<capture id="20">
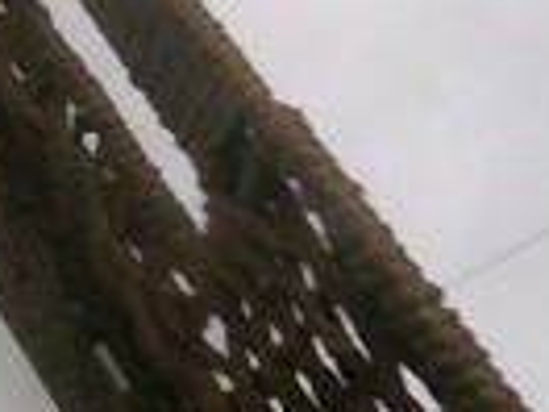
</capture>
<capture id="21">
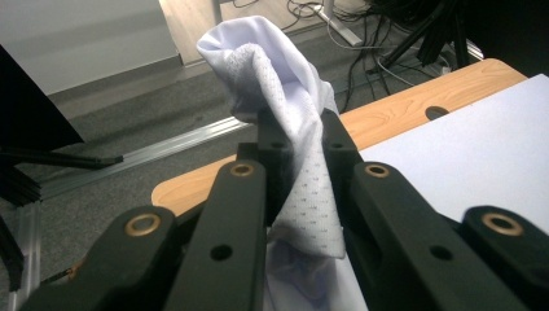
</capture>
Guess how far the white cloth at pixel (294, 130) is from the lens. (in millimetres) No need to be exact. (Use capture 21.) About 94 millimeters from the camera.
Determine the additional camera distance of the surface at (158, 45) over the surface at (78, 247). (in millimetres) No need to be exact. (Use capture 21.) 458 millimeters, approximately.
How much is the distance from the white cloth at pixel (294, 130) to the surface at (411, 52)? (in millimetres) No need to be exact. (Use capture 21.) My estimate is 1860 millimeters.
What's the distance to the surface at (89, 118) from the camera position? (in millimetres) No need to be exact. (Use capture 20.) Approximately 211 millimeters.
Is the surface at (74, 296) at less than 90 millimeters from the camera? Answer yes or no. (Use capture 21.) Yes.
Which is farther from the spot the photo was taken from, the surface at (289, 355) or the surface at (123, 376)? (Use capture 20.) The surface at (123, 376) lies farther out.
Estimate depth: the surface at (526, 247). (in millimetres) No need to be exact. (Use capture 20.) The depth is 303 millimeters.
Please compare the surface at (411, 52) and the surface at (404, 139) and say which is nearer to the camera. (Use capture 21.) The surface at (404, 139).
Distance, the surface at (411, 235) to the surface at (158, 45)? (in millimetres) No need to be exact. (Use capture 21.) Just about 1659 millimeters.
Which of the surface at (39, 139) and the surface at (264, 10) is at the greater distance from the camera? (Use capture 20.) The farther one is the surface at (264, 10).
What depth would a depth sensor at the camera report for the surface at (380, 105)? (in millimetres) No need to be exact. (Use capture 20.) The camera is 322 millimeters from the surface at (380, 105).
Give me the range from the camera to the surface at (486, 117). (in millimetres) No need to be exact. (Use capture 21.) Roughly 514 millimeters.
